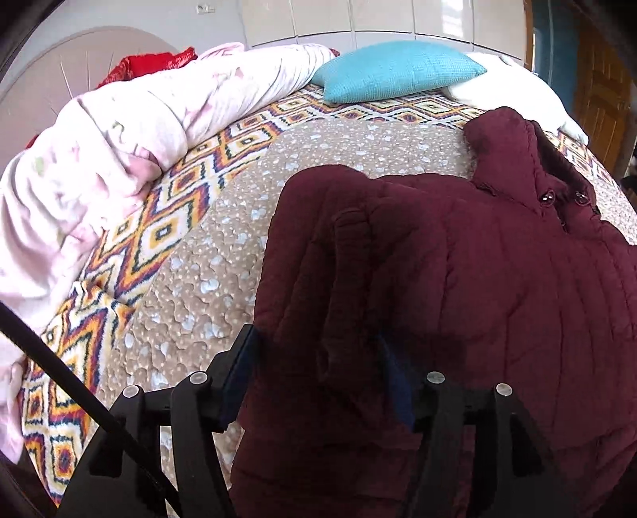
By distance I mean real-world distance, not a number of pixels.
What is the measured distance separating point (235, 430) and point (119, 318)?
184 mm

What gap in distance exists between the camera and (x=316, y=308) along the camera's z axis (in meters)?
0.120

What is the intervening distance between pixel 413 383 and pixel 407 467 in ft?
0.211

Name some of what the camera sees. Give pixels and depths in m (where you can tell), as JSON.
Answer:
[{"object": "dark maroon quilted jacket", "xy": [458, 287], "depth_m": 0.121}, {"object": "teal pillow", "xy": [398, 72], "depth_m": 0.408}, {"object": "rolled pink duvet", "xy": [100, 152]}, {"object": "tan quilted bedspread", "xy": [207, 247], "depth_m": 0.237}]

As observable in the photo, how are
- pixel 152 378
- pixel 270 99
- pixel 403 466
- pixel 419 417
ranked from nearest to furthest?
pixel 419 417, pixel 403 466, pixel 152 378, pixel 270 99

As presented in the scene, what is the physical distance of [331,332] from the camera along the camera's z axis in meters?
0.110

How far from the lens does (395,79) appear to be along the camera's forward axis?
421 mm

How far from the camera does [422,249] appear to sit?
123mm

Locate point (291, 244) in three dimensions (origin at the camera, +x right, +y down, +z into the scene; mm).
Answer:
(-16, -13, 147)

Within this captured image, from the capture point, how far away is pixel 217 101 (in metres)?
0.411

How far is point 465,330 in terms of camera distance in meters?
0.110

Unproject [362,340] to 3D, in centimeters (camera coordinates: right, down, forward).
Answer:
(2.1, 3.4, 10.8)

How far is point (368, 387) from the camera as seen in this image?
100 millimetres

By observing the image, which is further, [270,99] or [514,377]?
[270,99]

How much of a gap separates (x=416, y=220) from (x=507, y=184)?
0.163 m

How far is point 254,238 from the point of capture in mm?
234

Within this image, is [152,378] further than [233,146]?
No

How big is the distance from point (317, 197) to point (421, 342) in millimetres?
107
